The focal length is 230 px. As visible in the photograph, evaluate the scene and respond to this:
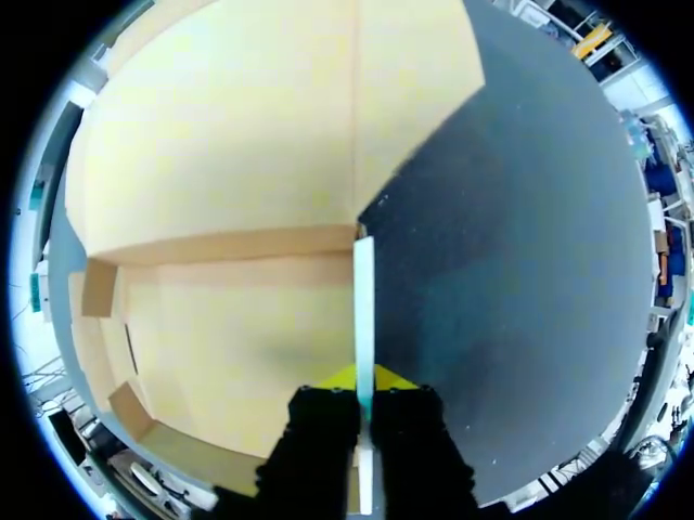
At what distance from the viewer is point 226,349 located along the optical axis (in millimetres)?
104

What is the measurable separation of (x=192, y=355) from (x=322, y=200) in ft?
0.392

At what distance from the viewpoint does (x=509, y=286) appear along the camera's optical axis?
107mm

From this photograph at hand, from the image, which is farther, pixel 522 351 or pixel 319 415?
pixel 522 351

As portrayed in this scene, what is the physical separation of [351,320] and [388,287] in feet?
0.075

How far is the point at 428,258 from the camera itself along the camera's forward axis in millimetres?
105

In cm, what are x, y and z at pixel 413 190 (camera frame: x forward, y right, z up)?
(10.4, 2.5, 4.3)

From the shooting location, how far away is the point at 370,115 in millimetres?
101

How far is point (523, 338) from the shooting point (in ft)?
0.357

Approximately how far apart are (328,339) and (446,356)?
0.061 meters

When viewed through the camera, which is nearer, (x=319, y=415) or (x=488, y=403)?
(x=319, y=415)

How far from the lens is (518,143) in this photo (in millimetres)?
104

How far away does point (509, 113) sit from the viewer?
103 millimetres

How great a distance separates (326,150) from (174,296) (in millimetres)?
121

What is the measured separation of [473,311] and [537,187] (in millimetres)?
93

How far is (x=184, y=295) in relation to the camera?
0.332ft

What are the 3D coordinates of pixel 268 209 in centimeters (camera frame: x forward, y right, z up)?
(10.2, -4.7, 3.4)

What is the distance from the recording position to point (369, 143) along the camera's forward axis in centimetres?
10.2

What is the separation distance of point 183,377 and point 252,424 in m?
0.056

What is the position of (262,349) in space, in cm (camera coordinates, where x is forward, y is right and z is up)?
(10.4, -5.1, -3.7)
